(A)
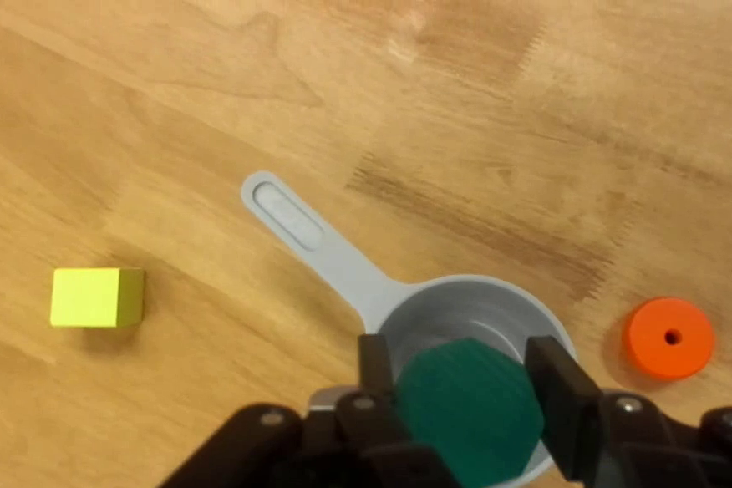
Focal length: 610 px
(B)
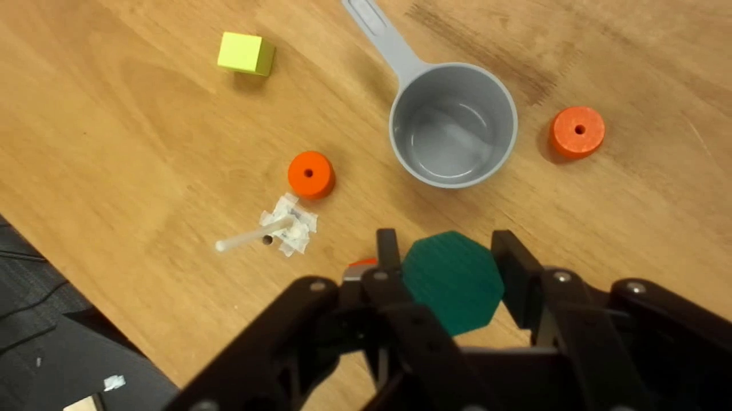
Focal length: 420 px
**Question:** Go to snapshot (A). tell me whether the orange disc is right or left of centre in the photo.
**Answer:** right

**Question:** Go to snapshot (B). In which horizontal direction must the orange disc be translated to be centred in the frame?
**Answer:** left

